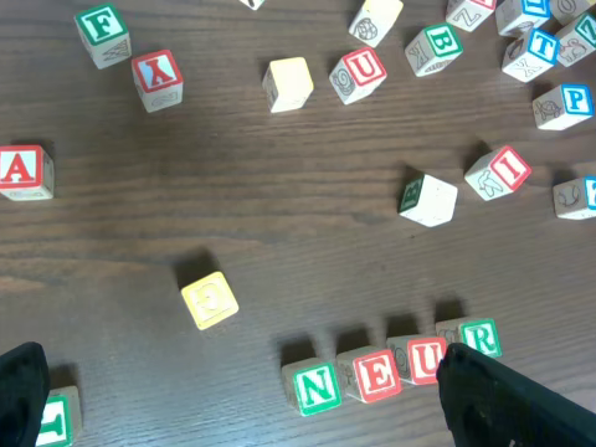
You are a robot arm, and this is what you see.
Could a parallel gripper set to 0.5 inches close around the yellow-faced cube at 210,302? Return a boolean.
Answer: false
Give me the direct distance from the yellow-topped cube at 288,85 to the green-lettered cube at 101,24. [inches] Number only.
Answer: 5.7
